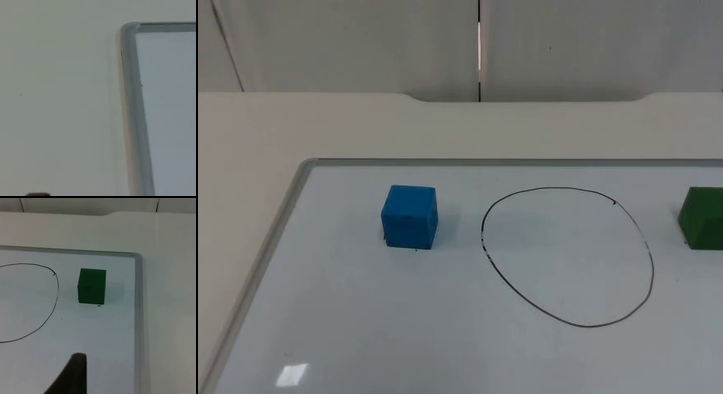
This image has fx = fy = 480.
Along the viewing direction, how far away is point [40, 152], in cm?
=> 47 cm
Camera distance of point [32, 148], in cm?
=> 47 cm
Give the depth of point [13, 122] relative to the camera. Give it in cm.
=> 49 cm
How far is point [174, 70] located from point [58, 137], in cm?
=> 16 cm
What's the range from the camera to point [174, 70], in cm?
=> 54 cm
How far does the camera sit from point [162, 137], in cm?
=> 49 cm
